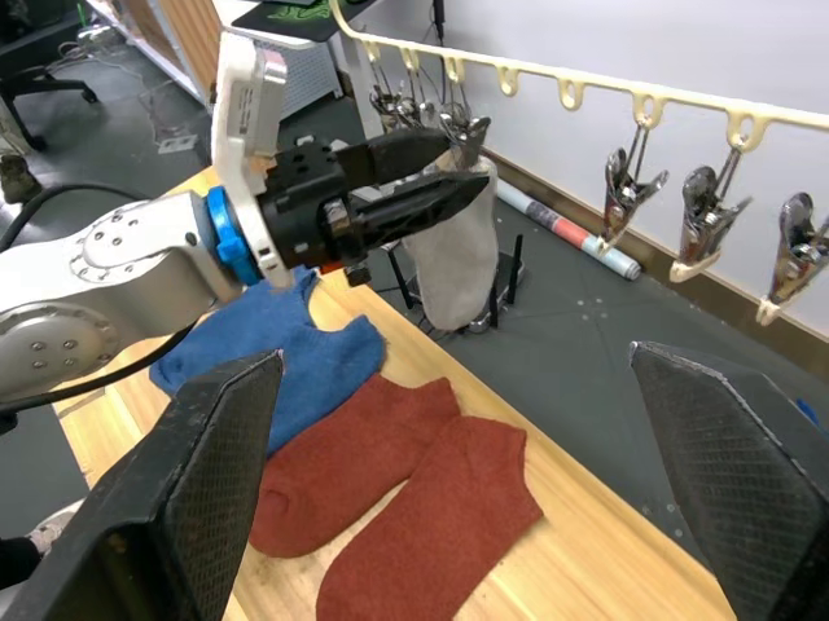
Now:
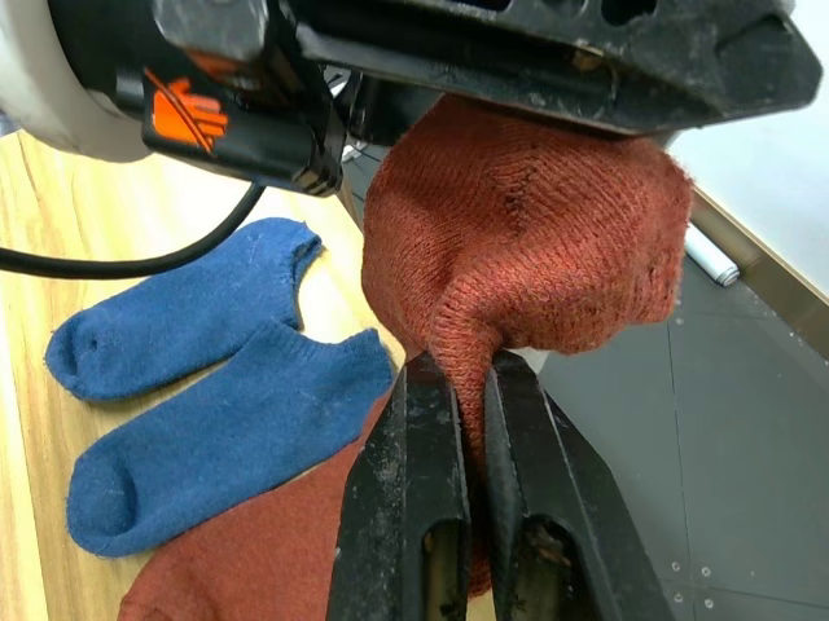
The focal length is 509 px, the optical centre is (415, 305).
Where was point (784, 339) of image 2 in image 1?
[687, 311]
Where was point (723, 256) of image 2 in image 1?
[625, 257]
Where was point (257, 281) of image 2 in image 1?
[280, 306]
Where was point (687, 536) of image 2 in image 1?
[649, 484]
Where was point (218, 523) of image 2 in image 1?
[291, 444]
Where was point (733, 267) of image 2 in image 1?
[634, 263]
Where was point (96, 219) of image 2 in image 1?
hidden
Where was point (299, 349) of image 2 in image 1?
[318, 338]
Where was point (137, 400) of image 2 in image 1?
hidden
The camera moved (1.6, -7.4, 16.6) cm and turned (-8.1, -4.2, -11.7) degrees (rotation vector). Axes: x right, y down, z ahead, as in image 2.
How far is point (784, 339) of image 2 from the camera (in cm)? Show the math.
Match in image 1: (687, 311)
Lens distortion: small
Without the rotation = (687, 311) rotated by (8.1, 4.2, 11.7) degrees = (737, 300)
Disparity in x = 737 - 784 = -47 px
Pixels from centre = 737 - 415 = 322 px
Depth = (focal length * move right - pixels from centre * move ahead) / disparity = (509 * 1.6 - 322 * 16.6) / (-47) = (814.4 - 5345.2) / (-47) = -4530.8 / (-47) = 96.4 cm
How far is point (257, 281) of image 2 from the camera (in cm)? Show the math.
Match in image 1: (280, 306)
Lens distortion: small
Without the rotation = (280, 306) rotated by (8.1, 4.2, 11.7) degrees = (327, 211)
Disparity in x = 327 - 257 = 70 px
Pixels from centre = 327 - 415 = -88 px
Depth = (focal length * move right - pixels from centre * move ahead) / disparity = (509 * 1.6 - (-88) * 16.6) / 70 = (814.4 - (-1460.8)) / 70 = 2275.2 / 70 = 32.5 cm
